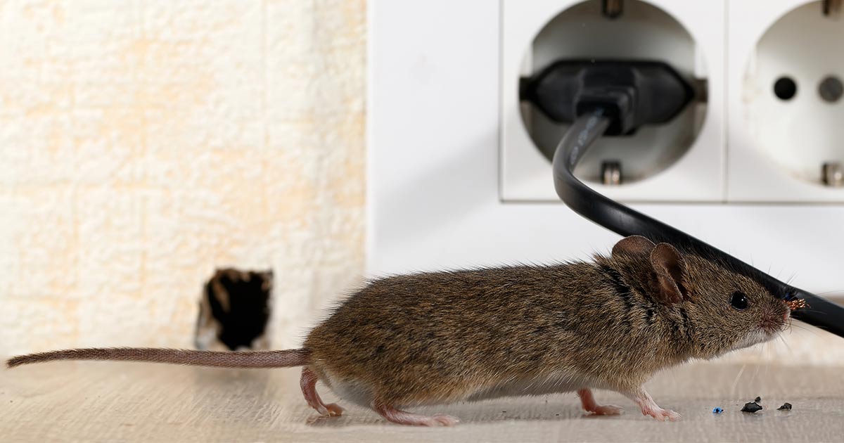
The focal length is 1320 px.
- Estimate the actual length of the black plug.
[1] 17.7 centimeters
[2] 37.3 centimeters
[3] 4.0 centimeters
[4] 8.4 centimeters
- [3] 4.0 centimeters
- If you measured from the camera, would the brown mouse at pixel 515,330 or the black plug be closer?
[1] the brown mouse
[2] the black plug
- [1] the brown mouse
- Give the true size of the brown mouse at pixel 515,330 along its longest axis.
[1] 61.6 centimeters
[2] 14.0 centimeters
[3] 29.4 centimeters
- [2] 14.0 centimeters
